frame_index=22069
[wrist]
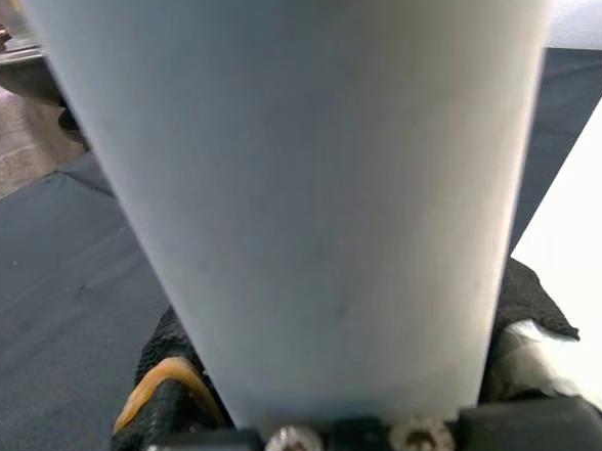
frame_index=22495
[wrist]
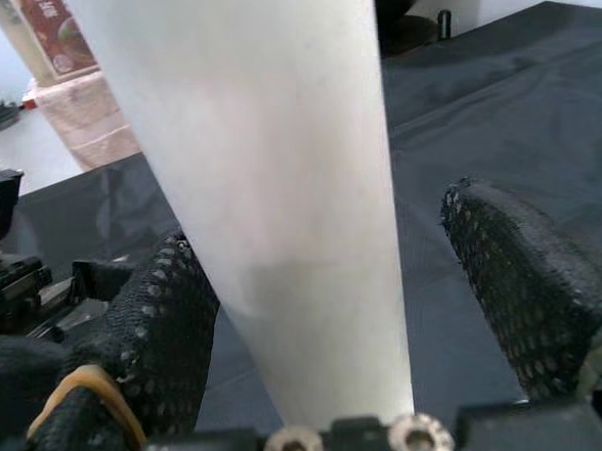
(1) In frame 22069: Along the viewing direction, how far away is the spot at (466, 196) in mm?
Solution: Seen from the camera, the spot at (466, 196) lies at a depth of 49 mm.
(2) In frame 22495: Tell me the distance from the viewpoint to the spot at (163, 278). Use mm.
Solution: The distance from the camera to the spot at (163, 278) is 73 mm.
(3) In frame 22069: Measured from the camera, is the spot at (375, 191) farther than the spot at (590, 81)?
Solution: No
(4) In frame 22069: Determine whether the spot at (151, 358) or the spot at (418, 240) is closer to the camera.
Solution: Of the two, the spot at (151, 358) and the spot at (418, 240), the one nearest the camera is the spot at (418, 240).
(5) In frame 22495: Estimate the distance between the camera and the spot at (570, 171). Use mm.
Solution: The image puts the spot at (570, 171) at a depth of 405 mm.
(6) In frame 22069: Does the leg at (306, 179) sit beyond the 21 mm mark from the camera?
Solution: Yes
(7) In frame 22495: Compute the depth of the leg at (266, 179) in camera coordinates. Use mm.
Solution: The z-distance from the camera to the leg at (266, 179) is 60 mm.
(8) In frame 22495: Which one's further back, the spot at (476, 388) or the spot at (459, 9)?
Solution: Of the spot at (476, 388) and the spot at (459, 9), the more distant from the viewpoint is the spot at (459, 9).
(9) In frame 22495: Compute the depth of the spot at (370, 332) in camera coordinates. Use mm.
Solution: The spot at (370, 332) lies at roughly 82 mm from the camera.
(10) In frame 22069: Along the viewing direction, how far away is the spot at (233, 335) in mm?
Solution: The estimated depth of the spot at (233, 335) from the camera is 61 mm.
